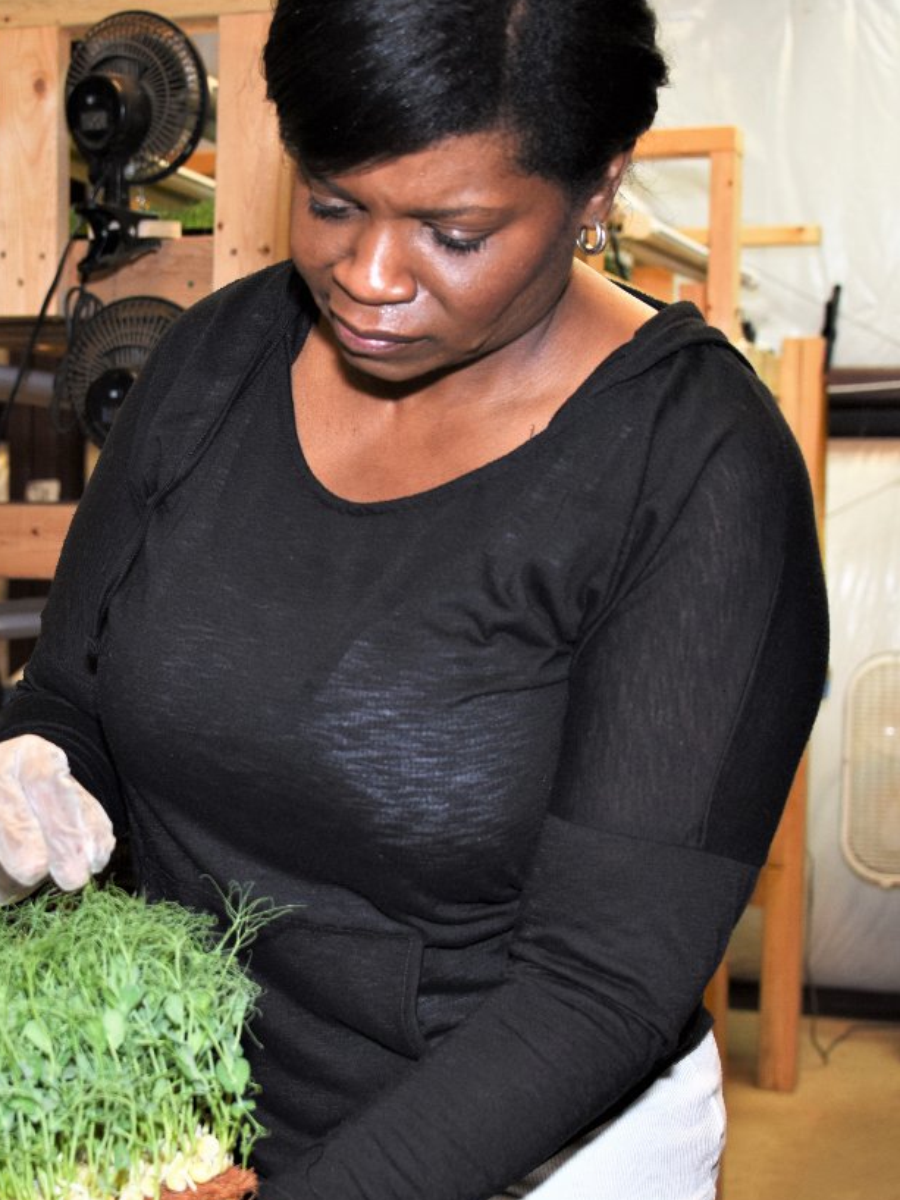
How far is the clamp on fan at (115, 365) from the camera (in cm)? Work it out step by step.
Opposite edges: (170, 300), (86, 439)
Real size: about 25.0 cm
Size in pixels = sqrt((170 - 86)^2 + (439 - 300)^2) = 162 px
Focal length: about 1690 px
Distance = focal length * real size / size in pixels = 1690 * 25.0 / 162 = 260.8 cm
